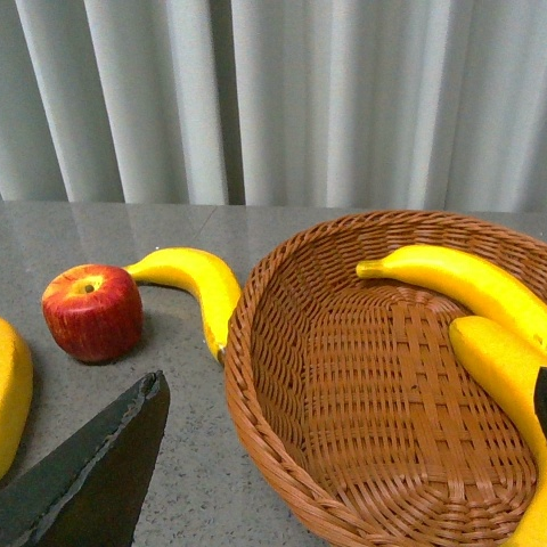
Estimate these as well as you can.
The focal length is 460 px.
Pointing the fingers straight at the oval brown wicker basket at column 385, row 449 calls for a shift of 0.040 m right and 0.147 m down.
The gap from the gripper tips to the apple at column 91, row 302 is around 0.275 m.
The oval brown wicker basket at column 385, row 449 lies ahead of the gripper tips, along the gripper axis, by 0.102 m.
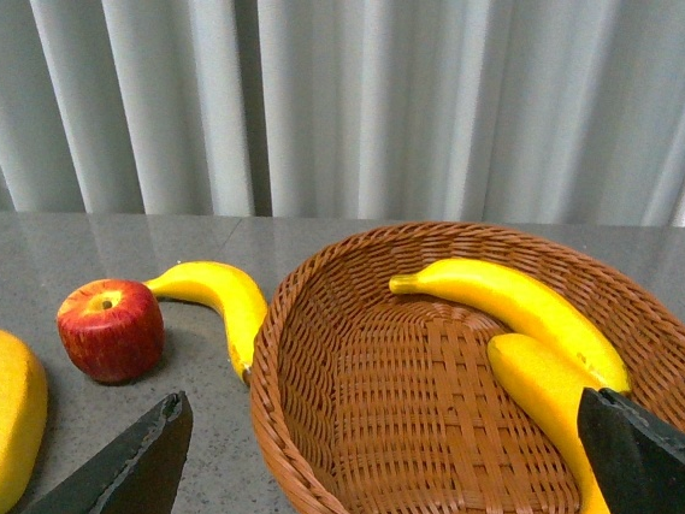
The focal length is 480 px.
Pointing the fingers straight at the oval brown wicker basket at column 394, row 442 calls for a shift of 0.028 m right and 0.147 m down.
The gap from the gripper tips to the apple at column 110, row 319 is around 0.275 m.
The oval brown wicker basket at column 394, row 442 lies ahead of the gripper tips, along the gripper axis, by 0.125 m.
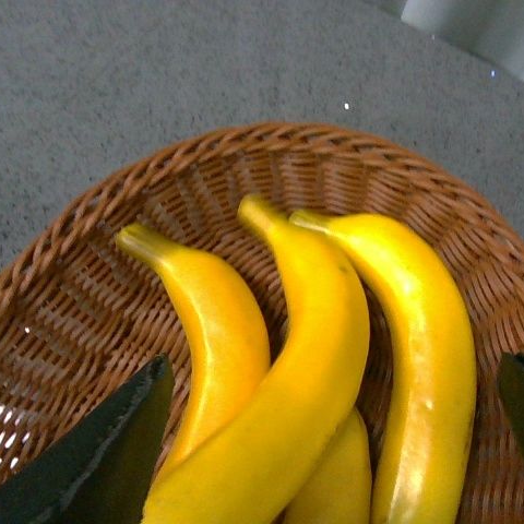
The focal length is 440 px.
Pointing the fingers straight at the banana at column 420, row 474 calls for a shift of 0.052 m right and 0.106 m down.
The gap from the gripper tips to the oval brown wicker basket at column 75, row 316 is around 0.164 m.
The banana at column 420, row 474 lies ahead of the gripper tips, along the gripper axis, by 0.045 m.
